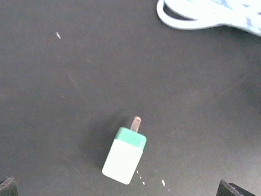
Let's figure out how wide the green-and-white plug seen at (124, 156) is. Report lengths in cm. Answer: About 2.7 cm, judging by the image.
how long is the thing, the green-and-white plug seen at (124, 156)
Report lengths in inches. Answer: 2.4 in or so.
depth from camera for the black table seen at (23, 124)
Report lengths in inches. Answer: The black table seen at (23, 124) sits about 9.0 in away.
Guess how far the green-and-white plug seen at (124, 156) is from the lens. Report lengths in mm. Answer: Close to 187 mm.
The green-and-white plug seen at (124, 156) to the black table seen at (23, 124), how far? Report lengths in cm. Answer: Just about 11.6 cm.
